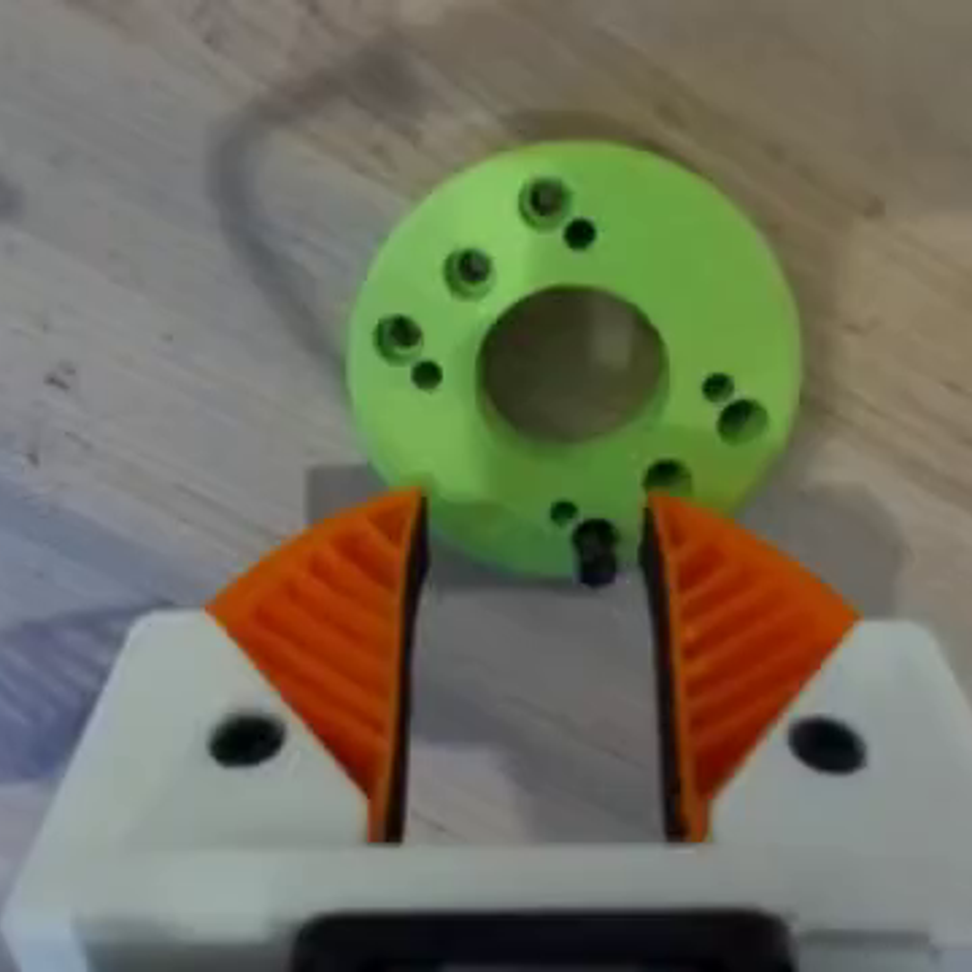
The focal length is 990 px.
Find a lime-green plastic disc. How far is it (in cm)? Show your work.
Pixel: (571, 214)
Opposite edges: (368, 454), (771, 253)
Apparent size = sqrt((771 - 368)^2 + (454 - 253)^2) = 450 px
Physical size ≈ 8.9 cm
Distance from the camera = focal length * physical size / apparent size = 990 * 8.9 / 450 = 19.6 cm
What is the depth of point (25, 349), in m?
0.216
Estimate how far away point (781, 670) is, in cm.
16.1
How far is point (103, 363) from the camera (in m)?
0.216
